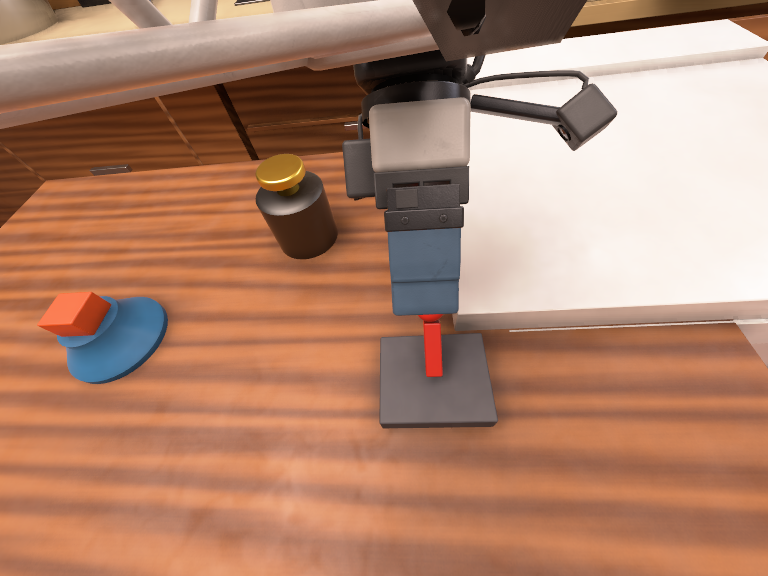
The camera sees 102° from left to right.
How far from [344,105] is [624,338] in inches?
40.47

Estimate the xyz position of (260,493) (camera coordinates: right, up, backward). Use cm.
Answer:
(-11.6, -19.4, -29.3)

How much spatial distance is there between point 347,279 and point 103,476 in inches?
12.95

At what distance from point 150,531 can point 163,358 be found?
0.587 feet

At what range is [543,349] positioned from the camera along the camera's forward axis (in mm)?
342

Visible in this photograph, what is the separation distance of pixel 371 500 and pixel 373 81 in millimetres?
328

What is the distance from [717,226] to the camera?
14.21 inches

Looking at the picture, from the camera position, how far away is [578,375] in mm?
323

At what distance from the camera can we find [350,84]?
0.97m

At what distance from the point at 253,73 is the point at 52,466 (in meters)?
0.46

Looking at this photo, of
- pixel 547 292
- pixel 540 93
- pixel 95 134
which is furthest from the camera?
pixel 95 134

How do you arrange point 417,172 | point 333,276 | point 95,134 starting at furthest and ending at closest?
1. point 95,134
2. point 333,276
3. point 417,172

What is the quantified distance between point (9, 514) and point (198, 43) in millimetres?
503

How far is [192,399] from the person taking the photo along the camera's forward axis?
35.2 cm

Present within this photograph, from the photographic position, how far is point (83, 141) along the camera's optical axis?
1.13 meters

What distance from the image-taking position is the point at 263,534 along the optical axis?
0.28 meters

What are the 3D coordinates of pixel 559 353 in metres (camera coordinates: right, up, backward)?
(0.190, -0.071, -0.338)

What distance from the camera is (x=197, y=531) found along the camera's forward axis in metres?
0.28

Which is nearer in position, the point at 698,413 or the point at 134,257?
the point at 698,413

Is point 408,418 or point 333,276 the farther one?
point 333,276

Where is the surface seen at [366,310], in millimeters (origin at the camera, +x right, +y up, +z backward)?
(-22, -28, -394)

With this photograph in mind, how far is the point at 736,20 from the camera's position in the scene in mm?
628

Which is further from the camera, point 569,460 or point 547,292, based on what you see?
point 547,292
